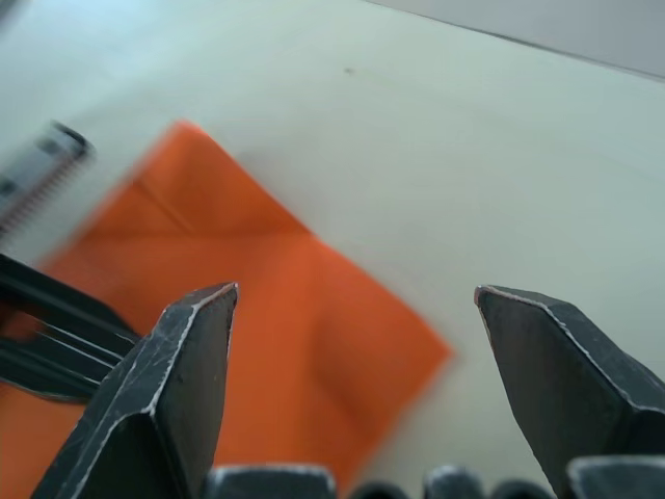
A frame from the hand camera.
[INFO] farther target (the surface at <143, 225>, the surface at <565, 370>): The surface at <143, 225>.
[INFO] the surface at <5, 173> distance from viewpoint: 14.5 cm.
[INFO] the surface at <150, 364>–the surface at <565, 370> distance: 6.8 cm.
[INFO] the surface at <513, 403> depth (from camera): 8.6 cm.
